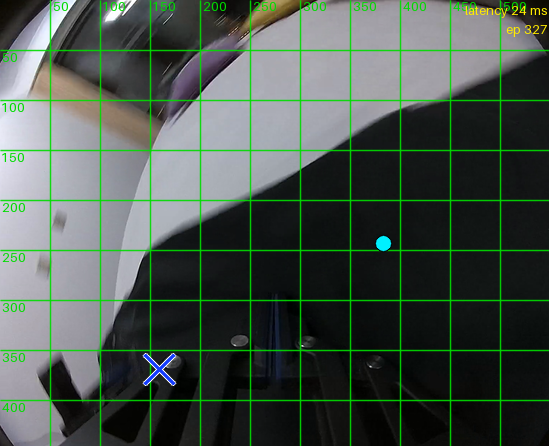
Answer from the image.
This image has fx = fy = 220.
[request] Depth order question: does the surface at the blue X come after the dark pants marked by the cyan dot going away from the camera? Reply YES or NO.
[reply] NO
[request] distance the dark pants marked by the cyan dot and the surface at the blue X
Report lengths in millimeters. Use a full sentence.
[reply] The estimated distance from the surface at the blue X to the dark pants marked by the cyan dot is 111 mm.
